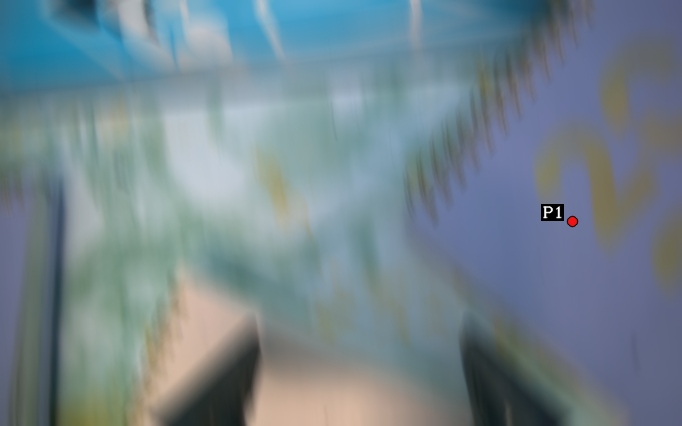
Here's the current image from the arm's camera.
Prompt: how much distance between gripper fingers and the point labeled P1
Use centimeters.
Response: 9.0

